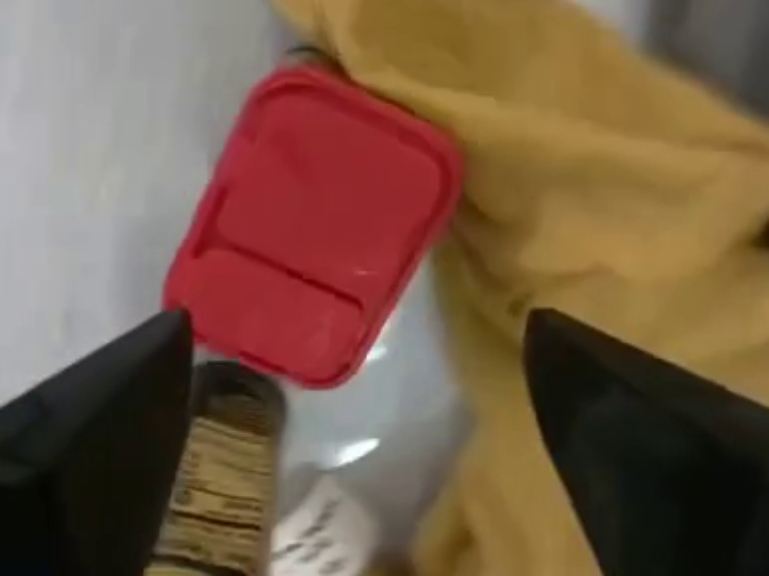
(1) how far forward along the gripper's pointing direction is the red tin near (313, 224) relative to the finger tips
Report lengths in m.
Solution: ~0.023 m
